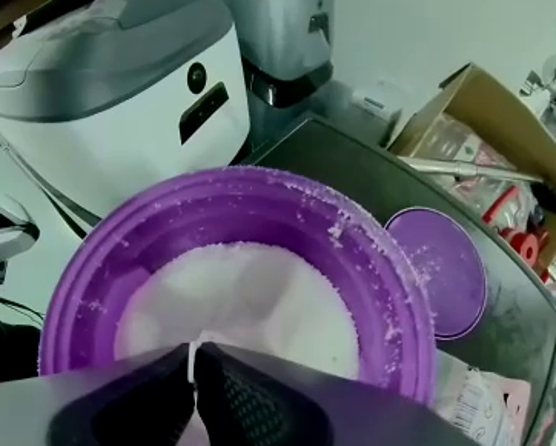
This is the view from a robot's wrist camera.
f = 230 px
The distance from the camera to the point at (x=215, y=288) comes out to 151 mm.
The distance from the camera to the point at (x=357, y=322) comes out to 134 mm.
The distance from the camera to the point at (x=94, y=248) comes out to 89 mm.
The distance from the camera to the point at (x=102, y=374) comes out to 51 mm.
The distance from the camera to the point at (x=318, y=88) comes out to 973 mm.
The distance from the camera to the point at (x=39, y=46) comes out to 156 mm.
